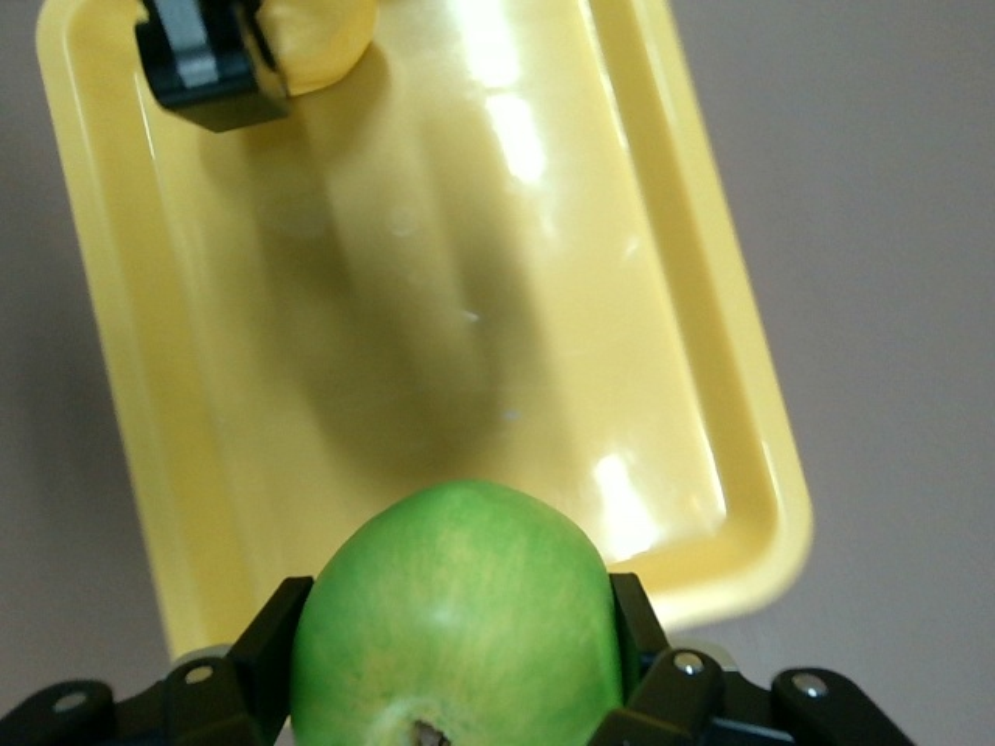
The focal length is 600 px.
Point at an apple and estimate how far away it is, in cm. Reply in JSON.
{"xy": [457, 625], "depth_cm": 11.3}
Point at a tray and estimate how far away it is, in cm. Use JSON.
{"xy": [468, 268], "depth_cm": 27.1}
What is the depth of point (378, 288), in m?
0.27
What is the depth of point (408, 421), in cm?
26.7
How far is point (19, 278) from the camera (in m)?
0.28
